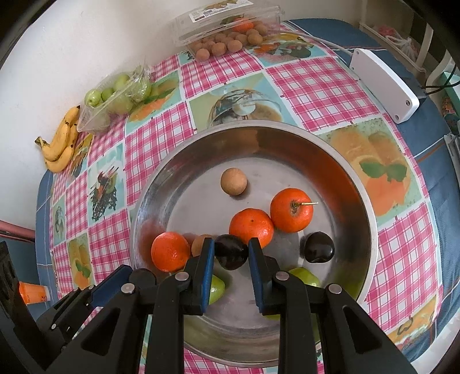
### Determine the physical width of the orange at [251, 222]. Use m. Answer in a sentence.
Width-wise, the orange at [251, 222] comes in at 0.037 metres.

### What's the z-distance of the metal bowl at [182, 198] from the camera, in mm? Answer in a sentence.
From where the picture was taken, the metal bowl at [182, 198] is about 194 millimetres away.

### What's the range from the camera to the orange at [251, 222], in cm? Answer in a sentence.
Looking through the camera, the orange at [251, 222] is about 13.9 centimetres away.

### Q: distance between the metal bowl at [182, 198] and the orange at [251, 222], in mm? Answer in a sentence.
As the crow flies, the metal bowl at [182, 198] to the orange at [251, 222] is 91 millimetres.

